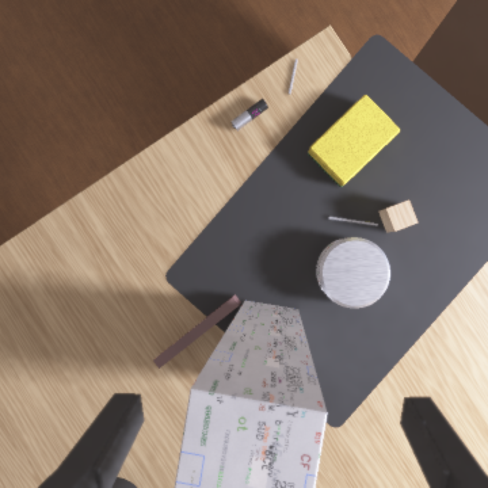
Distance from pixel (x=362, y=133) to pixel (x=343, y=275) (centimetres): 17 centimeters
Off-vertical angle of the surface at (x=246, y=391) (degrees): 0°
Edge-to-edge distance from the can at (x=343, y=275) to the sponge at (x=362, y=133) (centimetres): 7 centimeters
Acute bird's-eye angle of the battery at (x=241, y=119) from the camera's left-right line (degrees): 36°
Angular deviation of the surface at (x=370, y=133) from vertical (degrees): 90°
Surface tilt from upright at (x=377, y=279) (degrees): 90°
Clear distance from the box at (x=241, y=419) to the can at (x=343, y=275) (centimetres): 4 centimeters
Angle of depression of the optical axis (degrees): 83°
